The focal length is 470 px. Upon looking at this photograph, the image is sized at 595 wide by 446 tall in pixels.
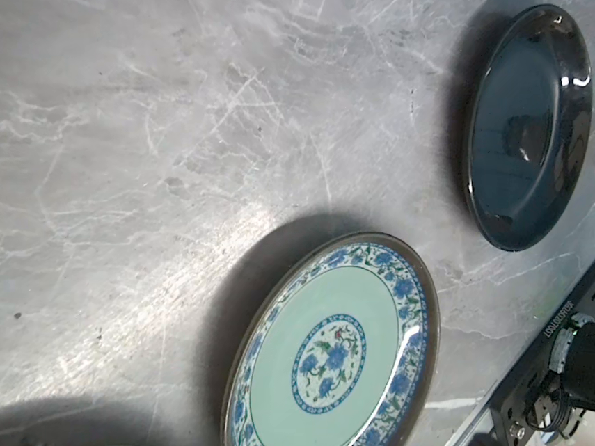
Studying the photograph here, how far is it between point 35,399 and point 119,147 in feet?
0.312

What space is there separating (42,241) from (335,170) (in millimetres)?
142

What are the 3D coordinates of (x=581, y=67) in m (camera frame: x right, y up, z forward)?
(0.198, 0.104, 0.343)

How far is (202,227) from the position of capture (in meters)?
0.203

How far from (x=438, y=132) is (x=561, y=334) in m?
0.244

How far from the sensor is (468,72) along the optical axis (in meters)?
0.297

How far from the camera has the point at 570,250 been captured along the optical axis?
43.5 cm

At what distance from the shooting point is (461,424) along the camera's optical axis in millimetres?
377

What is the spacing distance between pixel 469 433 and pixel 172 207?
313mm

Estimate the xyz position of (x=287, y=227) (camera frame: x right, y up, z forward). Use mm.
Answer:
(-6, -2, 234)

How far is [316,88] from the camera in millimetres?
226

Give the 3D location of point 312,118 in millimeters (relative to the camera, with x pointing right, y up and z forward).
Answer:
(6, 48, 228)

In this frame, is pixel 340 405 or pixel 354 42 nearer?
pixel 354 42

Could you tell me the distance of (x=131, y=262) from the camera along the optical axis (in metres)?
0.186

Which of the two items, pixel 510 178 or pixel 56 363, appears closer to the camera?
pixel 56 363

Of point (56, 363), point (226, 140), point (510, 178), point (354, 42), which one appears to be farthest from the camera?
point (510, 178)

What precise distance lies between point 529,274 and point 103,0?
36.6 centimetres

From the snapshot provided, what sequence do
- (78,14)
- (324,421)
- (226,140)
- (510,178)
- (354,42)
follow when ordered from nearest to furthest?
1. (78,14)
2. (226,140)
3. (354,42)
4. (324,421)
5. (510,178)

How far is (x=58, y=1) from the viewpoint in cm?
15.0

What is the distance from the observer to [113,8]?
0.530 ft

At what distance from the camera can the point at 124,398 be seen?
0.197m

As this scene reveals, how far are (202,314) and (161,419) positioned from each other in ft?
0.155

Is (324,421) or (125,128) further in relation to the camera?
(324,421)
